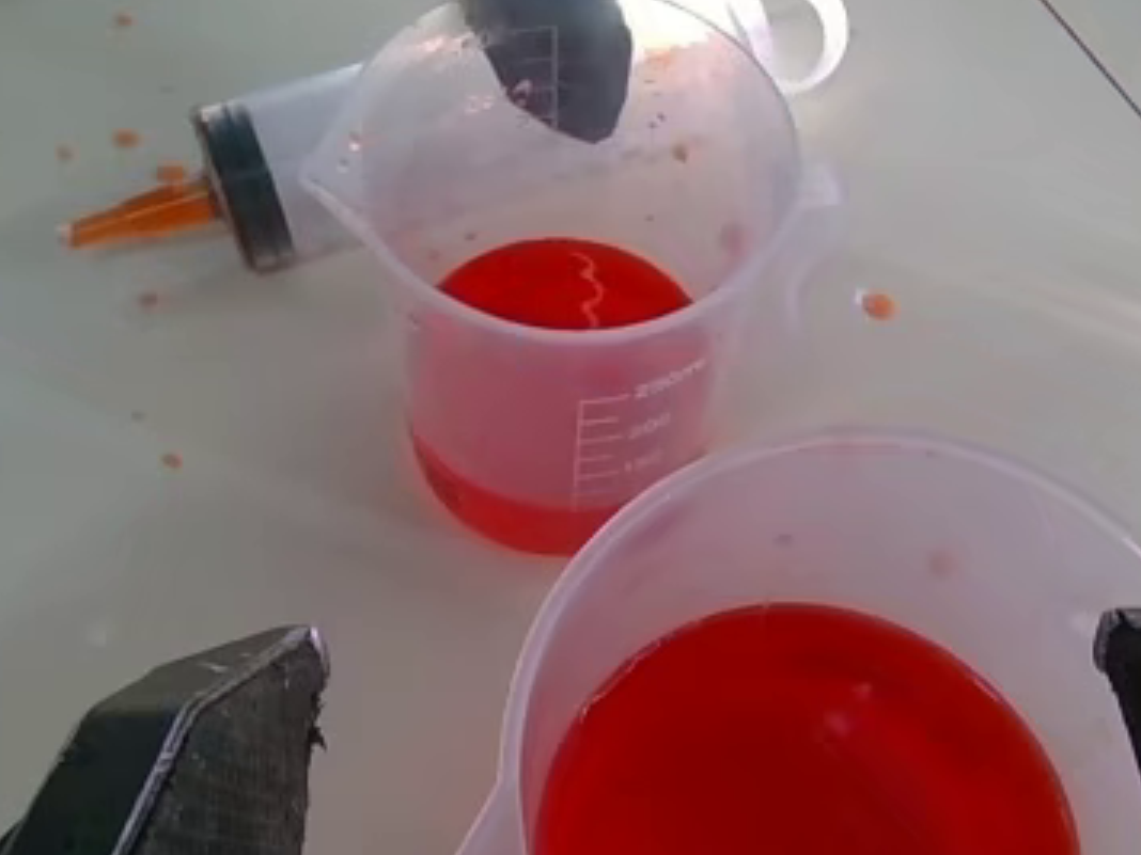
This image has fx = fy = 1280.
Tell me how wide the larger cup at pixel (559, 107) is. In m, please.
Roughly 0.082 metres.
